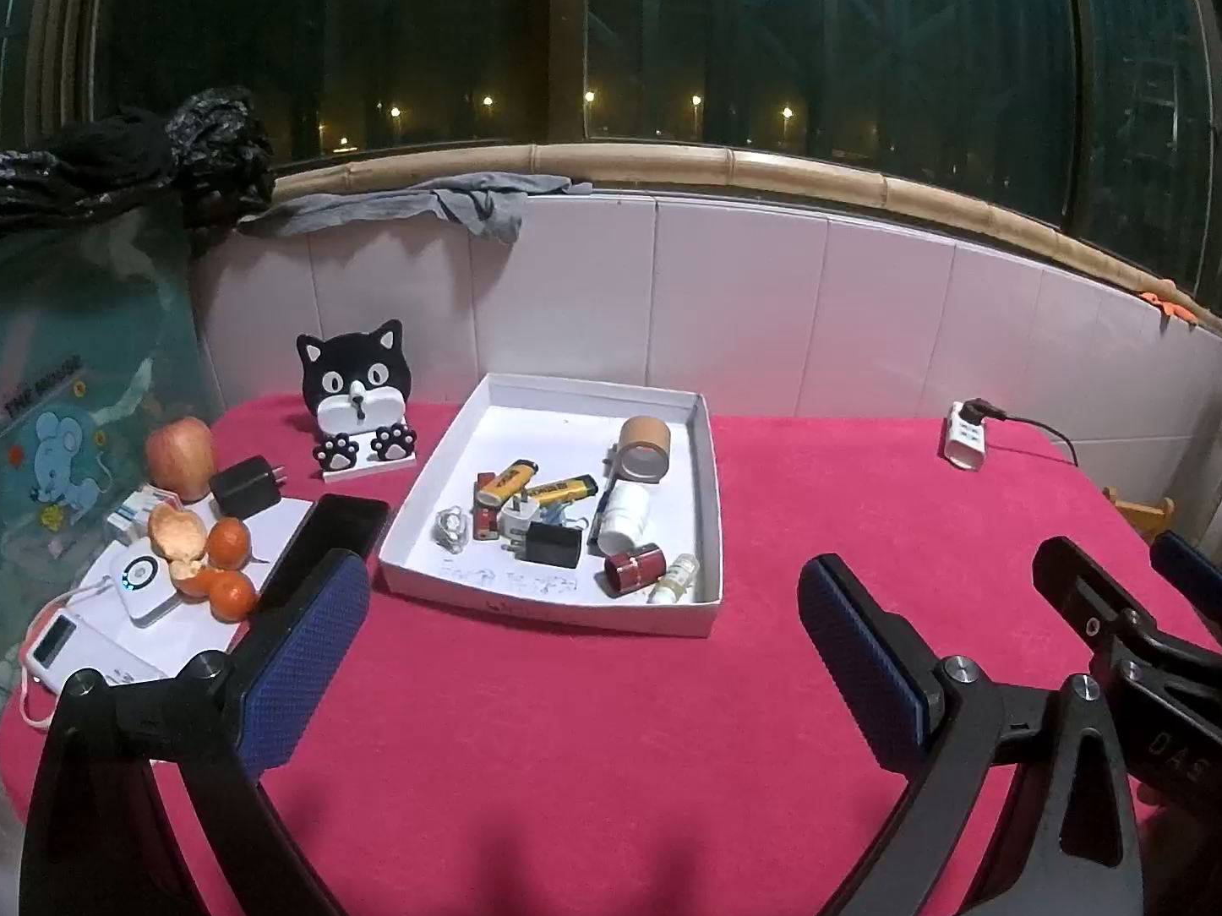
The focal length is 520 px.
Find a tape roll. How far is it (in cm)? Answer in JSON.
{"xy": [642, 441], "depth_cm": 47.5}
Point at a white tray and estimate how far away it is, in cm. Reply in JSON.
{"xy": [563, 426], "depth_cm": 58.2}
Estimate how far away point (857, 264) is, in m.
0.518
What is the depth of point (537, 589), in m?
0.385
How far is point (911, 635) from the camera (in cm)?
7.3
